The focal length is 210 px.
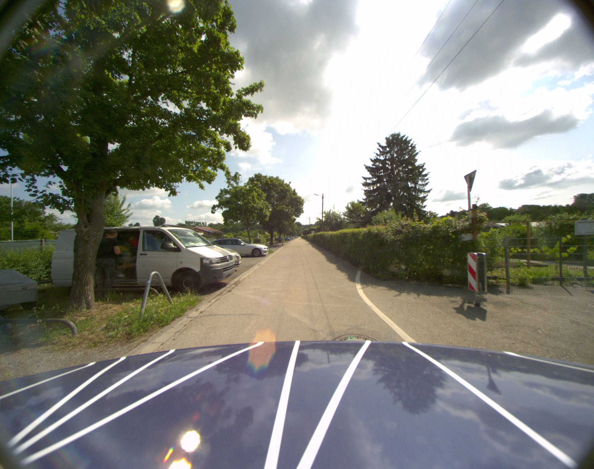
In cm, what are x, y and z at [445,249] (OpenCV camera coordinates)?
(418, 35, 592)

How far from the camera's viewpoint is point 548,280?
5.46 metres

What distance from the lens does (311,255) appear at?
16470 millimetres

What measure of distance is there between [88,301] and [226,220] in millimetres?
13057

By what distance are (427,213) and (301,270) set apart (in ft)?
97.0

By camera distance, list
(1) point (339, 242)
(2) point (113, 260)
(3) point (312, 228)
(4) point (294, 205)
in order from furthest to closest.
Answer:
(3) point (312, 228)
(4) point (294, 205)
(1) point (339, 242)
(2) point (113, 260)

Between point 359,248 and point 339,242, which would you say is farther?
point 339,242

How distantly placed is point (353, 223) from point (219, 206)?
2496 centimetres

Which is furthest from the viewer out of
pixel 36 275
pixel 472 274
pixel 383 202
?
pixel 383 202

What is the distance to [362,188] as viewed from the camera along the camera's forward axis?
1298 inches

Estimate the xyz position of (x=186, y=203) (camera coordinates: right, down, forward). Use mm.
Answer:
(-2718, -804, 5070)

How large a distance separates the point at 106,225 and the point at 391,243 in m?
16.7

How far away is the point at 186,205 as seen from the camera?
504 cm

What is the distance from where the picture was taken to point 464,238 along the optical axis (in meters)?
5.73

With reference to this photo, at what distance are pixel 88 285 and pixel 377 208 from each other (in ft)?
118

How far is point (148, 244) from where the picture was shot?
19.7ft

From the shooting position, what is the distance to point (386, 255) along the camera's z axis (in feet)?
22.6

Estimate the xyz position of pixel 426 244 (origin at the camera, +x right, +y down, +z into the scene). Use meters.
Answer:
(3.75, 0.22, 6.09)

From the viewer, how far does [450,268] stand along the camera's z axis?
18.9 ft

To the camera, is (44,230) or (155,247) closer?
(155,247)

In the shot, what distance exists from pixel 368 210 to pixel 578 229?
104 ft

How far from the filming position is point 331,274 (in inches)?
336
